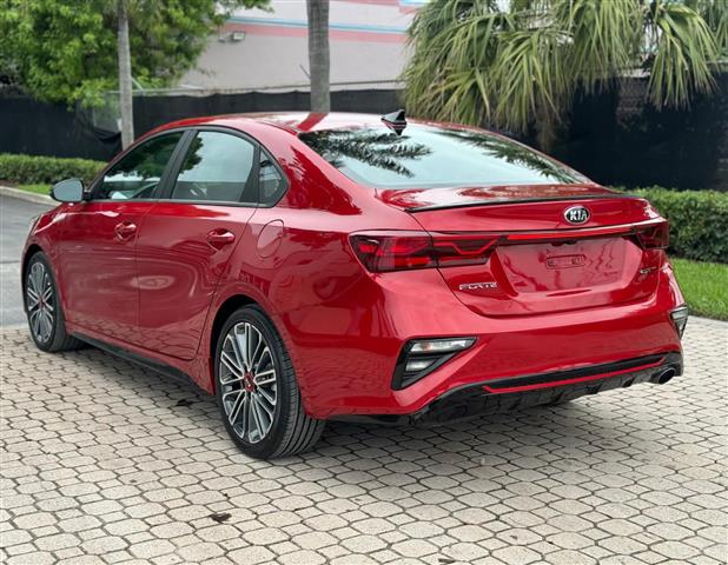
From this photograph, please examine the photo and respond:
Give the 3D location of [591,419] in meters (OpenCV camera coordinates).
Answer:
(1.29, 0.77, 5.62)

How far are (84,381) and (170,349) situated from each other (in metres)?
1.16

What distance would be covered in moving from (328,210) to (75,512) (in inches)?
67.2

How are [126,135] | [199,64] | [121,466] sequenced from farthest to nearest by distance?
[199,64] → [126,135] → [121,466]

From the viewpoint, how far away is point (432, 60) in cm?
1231

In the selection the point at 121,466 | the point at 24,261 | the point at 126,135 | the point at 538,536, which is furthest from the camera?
the point at 126,135

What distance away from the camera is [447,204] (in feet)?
14.1

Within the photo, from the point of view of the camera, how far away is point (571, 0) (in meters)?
11.3

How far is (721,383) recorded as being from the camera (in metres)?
6.38

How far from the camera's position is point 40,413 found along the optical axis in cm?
568

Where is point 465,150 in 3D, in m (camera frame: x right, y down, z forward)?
(0.53, -0.69, 5.22)

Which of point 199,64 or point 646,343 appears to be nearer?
point 646,343

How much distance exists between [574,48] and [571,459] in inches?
295

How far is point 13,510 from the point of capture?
426 centimetres

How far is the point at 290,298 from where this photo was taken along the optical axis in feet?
14.8

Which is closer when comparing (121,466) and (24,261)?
(121,466)

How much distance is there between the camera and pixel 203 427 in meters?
5.45

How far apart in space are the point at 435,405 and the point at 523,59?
781 centimetres

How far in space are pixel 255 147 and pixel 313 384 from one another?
139cm

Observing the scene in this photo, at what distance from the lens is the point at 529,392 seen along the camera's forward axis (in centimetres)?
427

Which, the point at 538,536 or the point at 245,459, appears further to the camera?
the point at 245,459

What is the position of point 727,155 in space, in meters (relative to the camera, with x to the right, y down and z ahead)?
(4.07, -1.42, 11.15)

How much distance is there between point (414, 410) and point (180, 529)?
1.07 meters
